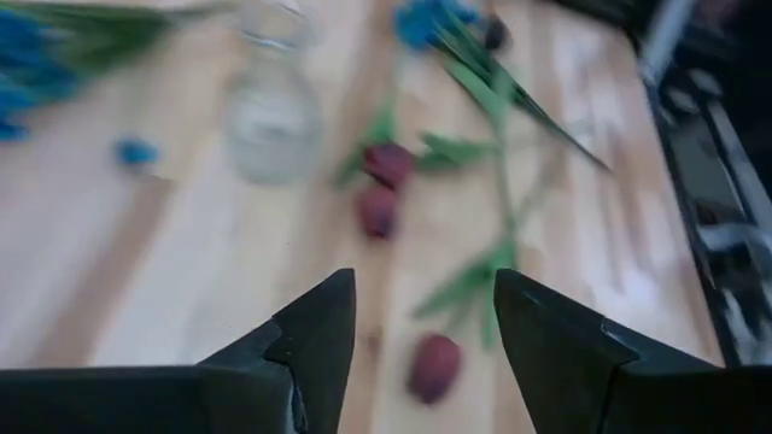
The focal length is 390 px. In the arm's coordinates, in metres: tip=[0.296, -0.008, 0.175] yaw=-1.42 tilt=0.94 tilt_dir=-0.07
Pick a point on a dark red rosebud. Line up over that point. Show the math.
Dark red rosebud: at (434, 364)
Spot straight below the gripper: (327, 390)
Offset right in the picture ≈ 0.068 m
Offset up in the picture ≈ 0.016 m
Picture right, in the arm's axes = (cos(yaw), sin(yaw)) = (cos(-1.42), sin(-1.42)) = (0.150, -0.989)
Picture up, in the arm's axes = (-sin(yaw), cos(yaw)) = (0.989, 0.150)
Move = offset right × picture right + offset up × picture up = 0.068 × (0.150, -0.989) + 0.016 × (0.989, 0.150) = (0.026, -0.065) m
Goal = tip + move = (0.296, -0.008) + (0.026, -0.065) = (0.322, -0.073) m
Distance to move = √(0.026² + (-0.065)²) = 0.070 m
Lined up already (within 0.02 m)? 0.070 ≥ 0.02, so no
